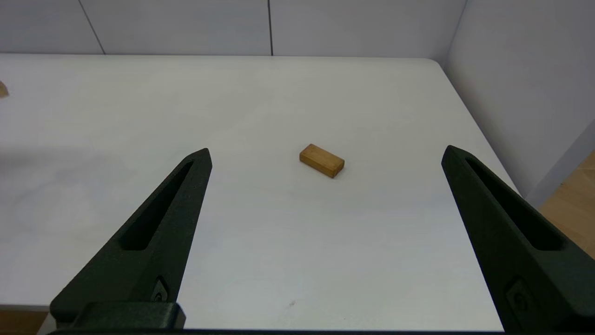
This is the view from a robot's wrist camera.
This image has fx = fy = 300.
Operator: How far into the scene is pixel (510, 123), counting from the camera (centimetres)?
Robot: 48.1 centimetres
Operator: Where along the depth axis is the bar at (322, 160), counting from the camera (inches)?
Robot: 16.7 inches
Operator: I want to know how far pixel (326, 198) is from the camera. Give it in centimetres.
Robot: 39.8 centimetres
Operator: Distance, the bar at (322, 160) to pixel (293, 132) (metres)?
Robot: 0.105 metres
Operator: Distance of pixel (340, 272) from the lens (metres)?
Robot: 0.322 metres
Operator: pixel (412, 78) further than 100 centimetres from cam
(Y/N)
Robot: N
